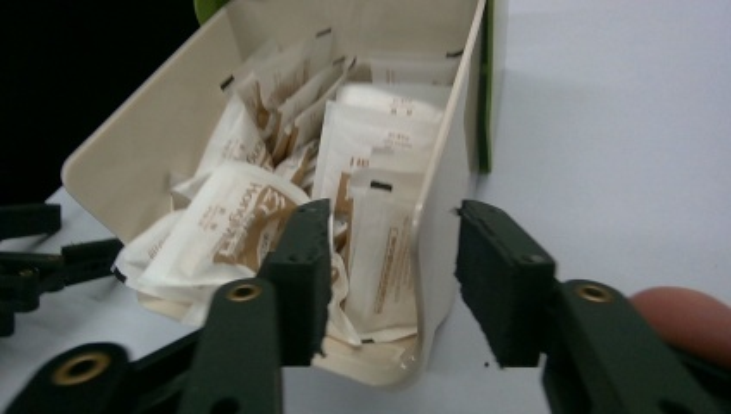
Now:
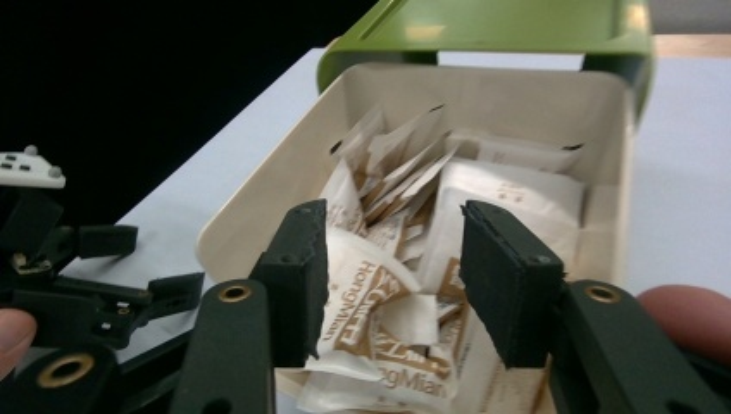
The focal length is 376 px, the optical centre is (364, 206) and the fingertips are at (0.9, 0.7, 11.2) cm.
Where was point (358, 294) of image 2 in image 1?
[243, 213]
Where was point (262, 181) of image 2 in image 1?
[139, 115]
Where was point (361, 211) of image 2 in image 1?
[264, 147]
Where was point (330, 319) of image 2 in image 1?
[215, 240]
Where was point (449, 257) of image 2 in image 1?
[340, 173]
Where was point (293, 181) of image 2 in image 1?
[181, 118]
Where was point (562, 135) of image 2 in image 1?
[444, 42]
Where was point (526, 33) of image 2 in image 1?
out of view
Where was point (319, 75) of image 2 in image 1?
[198, 7]
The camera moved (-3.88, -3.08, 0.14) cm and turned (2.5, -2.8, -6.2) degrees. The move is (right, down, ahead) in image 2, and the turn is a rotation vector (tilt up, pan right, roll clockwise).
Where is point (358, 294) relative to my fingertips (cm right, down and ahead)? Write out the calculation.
In image 1: (243, 213)
Lens distortion: small
Without the rotation = (243, 213) rotated by (-2.5, 2.8, 6.2) degrees = (262, 217)
Shift in x = 262 - 358 = -96 px
Pixels from centre = 262 - 364 = -102 px
Depth = (focal length · move right - pixels from centre · move ahead) / shift = (376 · (-3.88) - (-102) · 0.14) / (-96) = (-1458.88 - (-14.28)) / (-96) = -1444.6 / (-96) = 15.0 cm
Right of the camera = (x - centre x) · depth / focal length = (358 - 364) · 15.0 / 376 = -0.2 cm
Down from the camera = (y - centre y) · depth / focal length = (294 - 206) · 15.0 / 376 = 3.5 cm
From the fingertips = (right, down, depth) - fingertips = (-0.2, 3.5, 15.0) - (0.9, 0.7, 11.2) = (-1.1, 2.8, 3.8) cm
Would closing now pinch that exact spot? no
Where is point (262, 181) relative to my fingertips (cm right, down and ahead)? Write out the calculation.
In image 1: (139, 115)
Lens distortion: small
Without the rotation = (139, 115) rotated by (-2.5, 2.8, 6.2) degrees = (175, 113)
Shift in x = 175 - 262 = -87 px
Pixels from centre = 175 - 364 = -189 px
Depth = (focal length · move right - pixels from centre · move ahead) / shift = (376 · (-3.88) - (-189) · 0.14) / (-87) = (-1458.88 - (-26.46)) / (-87) = -1432.42 / (-87) = 16.5 cm
Right of the camera = (x - centre x) · depth / focal length = (262 - 364) · 16.5 / 376 = -4.5 cm
Down from the camera = (y - centre y) · depth / focal length = (181 - 206) · 16.5 / 376 = -1.1 cm
From the fingertips = (right, down, depth) - fingertips = (-4.5, -1.1, 16.5) - (0.9, 0.7, 11.2) = (-5.4, -1.8, 5.3) cm
Would closing now pinch that exact spot? no
